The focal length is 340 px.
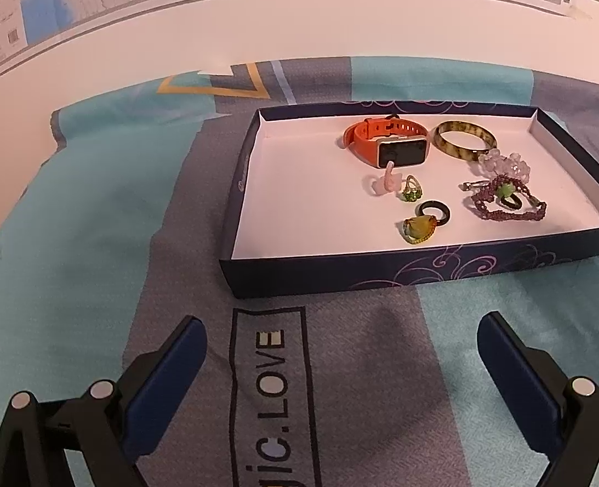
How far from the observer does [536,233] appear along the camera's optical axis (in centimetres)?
19.4

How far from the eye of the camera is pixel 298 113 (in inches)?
11.69

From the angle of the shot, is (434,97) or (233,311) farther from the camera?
(434,97)

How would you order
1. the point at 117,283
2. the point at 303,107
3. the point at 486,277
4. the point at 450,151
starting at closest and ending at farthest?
the point at 486,277 → the point at 117,283 → the point at 450,151 → the point at 303,107

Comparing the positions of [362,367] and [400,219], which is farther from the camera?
[400,219]

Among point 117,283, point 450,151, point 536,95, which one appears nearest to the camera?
point 117,283

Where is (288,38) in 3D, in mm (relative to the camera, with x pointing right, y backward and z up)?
(-19, -346, 241)

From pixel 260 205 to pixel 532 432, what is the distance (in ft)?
0.701

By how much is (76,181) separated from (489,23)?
1.718 feet

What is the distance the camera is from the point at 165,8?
0.313 metres

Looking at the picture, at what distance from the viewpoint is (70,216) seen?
260mm

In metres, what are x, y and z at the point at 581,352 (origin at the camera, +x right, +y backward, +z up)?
(0.154, -0.132, -0.065)

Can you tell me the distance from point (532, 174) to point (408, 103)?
135 millimetres

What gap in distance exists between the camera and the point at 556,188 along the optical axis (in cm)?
22.6

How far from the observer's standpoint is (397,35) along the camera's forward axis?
337 millimetres

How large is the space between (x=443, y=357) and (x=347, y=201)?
0.420 ft

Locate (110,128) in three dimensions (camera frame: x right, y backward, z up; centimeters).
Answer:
(-26.3, -39.1, 15.0)

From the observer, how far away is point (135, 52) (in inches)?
13.82

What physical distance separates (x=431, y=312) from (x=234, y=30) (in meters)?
0.368

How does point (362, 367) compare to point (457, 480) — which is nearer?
point (457, 480)

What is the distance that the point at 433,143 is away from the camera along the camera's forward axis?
28.3 cm

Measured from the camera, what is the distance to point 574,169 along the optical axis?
0.231 meters

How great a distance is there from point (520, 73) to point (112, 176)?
51.0 cm
